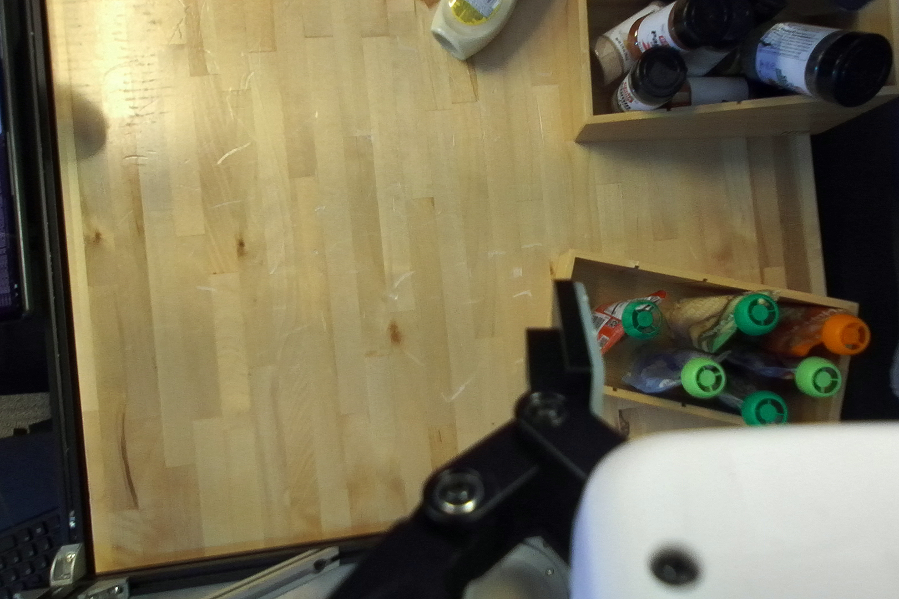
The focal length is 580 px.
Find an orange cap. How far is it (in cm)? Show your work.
Position in the image: (846, 331)
Edges: (844, 354), (847, 314)
Apparent size = √((847 − 844)² + (354 − 314)²) = 40 px
Actual size ≈ 3.2 cm
Depth = focal length × actual size / apparent size = 580 × 3.2 / 40 = 46.4 cm
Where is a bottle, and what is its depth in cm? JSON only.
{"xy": [827, 63], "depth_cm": 45.4}
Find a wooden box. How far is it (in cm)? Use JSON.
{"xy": [620, 279], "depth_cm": 60.5}
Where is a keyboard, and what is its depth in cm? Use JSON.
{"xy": [24, 546], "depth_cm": 55.9}
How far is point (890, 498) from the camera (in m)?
0.076
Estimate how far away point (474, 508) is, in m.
0.100
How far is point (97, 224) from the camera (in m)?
0.568
